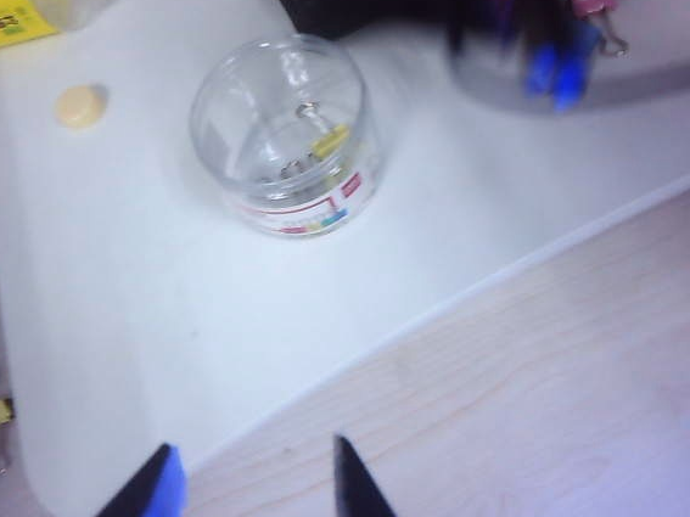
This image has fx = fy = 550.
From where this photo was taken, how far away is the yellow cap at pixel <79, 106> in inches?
16.2 inches

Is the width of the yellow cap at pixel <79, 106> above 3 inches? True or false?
false

